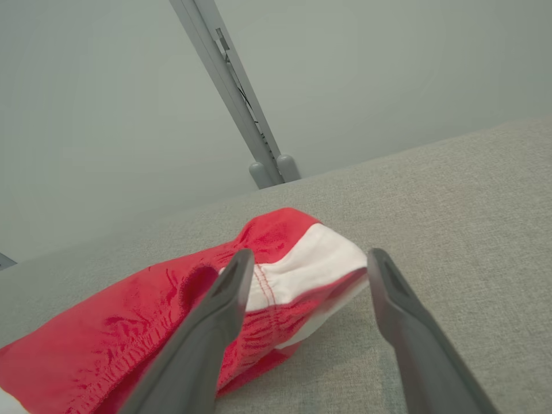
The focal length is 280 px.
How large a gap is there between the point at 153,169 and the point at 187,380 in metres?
0.71

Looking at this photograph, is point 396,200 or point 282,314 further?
point 396,200

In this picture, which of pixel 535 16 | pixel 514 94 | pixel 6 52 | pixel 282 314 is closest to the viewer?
pixel 282 314

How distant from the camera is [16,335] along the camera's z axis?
32.4 cm

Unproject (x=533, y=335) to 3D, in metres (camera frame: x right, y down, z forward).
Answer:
(0.139, 0.069, 0.131)

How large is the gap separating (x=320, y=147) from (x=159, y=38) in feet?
1.16

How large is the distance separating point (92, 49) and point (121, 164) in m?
0.24

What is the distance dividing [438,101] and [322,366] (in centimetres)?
55.8

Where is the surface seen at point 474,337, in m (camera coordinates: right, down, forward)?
(0.111, 0.073, 0.142)

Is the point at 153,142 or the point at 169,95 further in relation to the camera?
the point at 153,142

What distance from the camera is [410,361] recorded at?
63 millimetres

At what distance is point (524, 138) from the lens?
0.25 meters

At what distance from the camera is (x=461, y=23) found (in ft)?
1.48

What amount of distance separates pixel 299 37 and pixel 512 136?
1.238ft

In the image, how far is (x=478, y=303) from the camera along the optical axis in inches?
6.11

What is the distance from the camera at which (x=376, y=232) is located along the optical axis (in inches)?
9.11

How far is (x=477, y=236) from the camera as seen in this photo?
0.19 metres

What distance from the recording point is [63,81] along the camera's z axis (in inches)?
23.23

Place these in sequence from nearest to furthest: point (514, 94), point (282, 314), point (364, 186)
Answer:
point (282, 314)
point (364, 186)
point (514, 94)

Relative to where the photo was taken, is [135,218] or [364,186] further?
[135,218]

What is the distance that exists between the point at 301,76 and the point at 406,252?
17.27 inches

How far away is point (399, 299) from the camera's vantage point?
77 mm

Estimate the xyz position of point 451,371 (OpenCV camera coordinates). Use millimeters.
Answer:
(38, 36, 55)
